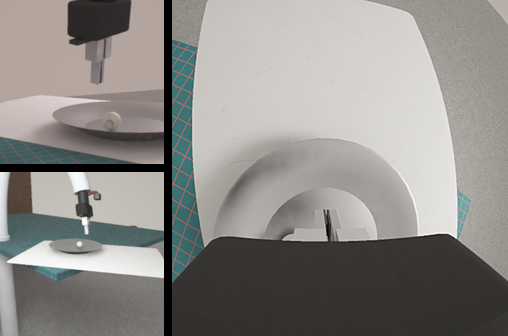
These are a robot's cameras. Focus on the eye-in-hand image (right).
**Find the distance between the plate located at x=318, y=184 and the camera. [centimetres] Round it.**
about 21 centimetres

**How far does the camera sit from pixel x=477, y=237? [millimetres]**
about 1281 millimetres

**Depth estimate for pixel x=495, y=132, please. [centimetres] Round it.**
about 145 centimetres

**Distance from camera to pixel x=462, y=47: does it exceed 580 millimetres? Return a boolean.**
true

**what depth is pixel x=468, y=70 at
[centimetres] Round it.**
about 138 centimetres

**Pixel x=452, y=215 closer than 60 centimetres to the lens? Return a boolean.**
true

